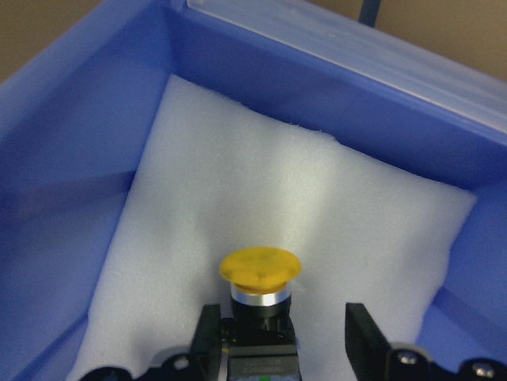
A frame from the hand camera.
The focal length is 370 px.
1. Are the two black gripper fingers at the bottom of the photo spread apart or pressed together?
Spread apart
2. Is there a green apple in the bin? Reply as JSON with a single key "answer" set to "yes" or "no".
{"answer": "no"}
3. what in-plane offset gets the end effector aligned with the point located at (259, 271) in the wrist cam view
Left 1 centimeter, up 2 centimeters
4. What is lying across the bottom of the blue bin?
A white padded sheet
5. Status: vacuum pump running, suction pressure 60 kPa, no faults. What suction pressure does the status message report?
60 kPa
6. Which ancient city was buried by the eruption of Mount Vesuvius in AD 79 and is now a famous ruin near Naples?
Pompeii
